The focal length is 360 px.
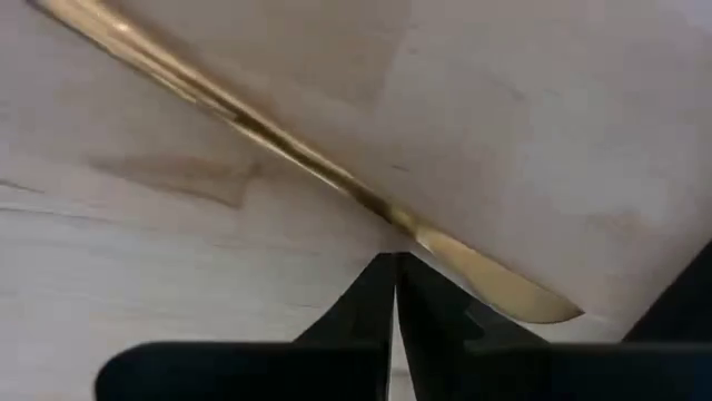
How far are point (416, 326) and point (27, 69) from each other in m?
0.103

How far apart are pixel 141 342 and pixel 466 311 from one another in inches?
4.13

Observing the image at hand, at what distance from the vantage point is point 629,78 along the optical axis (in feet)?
0.310

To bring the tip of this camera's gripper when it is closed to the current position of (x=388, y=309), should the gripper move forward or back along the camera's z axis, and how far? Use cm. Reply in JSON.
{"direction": "back", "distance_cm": 4.0}

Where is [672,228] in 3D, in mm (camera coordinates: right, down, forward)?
(105, 9, 119)

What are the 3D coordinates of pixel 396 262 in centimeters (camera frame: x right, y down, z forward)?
(1.0, 1.6, 9.7)

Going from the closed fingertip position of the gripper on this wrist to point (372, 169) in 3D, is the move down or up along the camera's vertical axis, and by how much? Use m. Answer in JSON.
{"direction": "up", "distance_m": 0.027}

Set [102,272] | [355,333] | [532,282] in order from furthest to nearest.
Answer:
1. [532,282]
2. [102,272]
3. [355,333]

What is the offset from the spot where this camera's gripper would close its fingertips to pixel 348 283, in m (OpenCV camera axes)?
(-0.013, 0.007, 0.005)

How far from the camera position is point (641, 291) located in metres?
0.131

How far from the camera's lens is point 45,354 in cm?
11.4

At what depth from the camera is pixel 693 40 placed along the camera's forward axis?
0.092m

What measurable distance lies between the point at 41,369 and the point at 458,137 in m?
0.149

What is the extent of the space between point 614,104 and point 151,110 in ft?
0.391

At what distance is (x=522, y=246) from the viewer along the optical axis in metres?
0.115

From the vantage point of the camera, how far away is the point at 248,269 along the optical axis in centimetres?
10.8

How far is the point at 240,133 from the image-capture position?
0.294 ft

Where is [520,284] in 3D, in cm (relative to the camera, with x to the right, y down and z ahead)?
(5.5, 2.8, 12.2)

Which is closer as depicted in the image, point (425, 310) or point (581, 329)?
point (425, 310)

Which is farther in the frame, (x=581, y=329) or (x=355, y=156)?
(x=581, y=329)

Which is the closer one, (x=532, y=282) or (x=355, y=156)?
(x=355, y=156)

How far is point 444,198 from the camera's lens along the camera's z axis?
0.104 m

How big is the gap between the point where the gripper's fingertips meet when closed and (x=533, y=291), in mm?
54

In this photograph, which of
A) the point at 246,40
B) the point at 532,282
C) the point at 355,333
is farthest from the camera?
the point at 532,282

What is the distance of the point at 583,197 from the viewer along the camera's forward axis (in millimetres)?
110

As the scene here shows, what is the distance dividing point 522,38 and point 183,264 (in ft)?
0.357
